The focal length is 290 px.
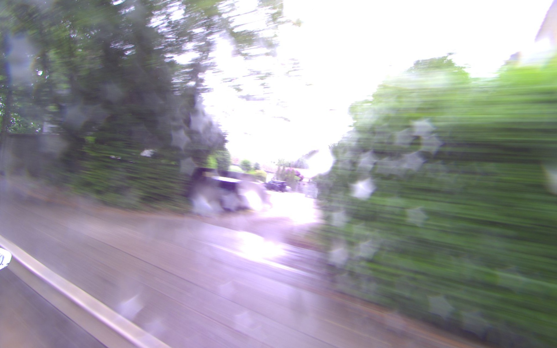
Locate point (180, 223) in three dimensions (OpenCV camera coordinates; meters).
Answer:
(-2.88, 1.16, 8.34)

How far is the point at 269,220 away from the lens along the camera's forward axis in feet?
38.8

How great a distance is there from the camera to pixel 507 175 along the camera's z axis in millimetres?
2774

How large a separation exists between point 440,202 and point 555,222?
90 cm

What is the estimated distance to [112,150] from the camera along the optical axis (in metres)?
8.67

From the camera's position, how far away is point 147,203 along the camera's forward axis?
960cm

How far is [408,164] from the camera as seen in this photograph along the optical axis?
11.3 feet

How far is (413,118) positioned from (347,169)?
1094 mm

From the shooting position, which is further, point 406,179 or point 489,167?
point 406,179

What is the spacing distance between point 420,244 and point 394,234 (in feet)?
1.28

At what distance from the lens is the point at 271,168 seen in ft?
225

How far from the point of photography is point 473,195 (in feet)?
9.39

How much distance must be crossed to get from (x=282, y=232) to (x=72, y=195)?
642 cm

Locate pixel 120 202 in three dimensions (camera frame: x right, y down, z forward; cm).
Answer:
(-489, 61, 877)

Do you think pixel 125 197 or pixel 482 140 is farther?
pixel 125 197

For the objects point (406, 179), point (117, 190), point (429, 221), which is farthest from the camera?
point (117, 190)

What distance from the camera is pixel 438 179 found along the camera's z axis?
3.11 metres

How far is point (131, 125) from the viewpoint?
881 centimetres

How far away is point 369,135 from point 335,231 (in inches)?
58.0

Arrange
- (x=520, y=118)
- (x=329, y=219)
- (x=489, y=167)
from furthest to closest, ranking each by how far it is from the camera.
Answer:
1. (x=329, y=219)
2. (x=489, y=167)
3. (x=520, y=118)

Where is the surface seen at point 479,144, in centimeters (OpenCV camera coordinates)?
(199, -36, 285)

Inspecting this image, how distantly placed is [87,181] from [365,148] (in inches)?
339

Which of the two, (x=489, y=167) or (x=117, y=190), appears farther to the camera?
(x=117, y=190)
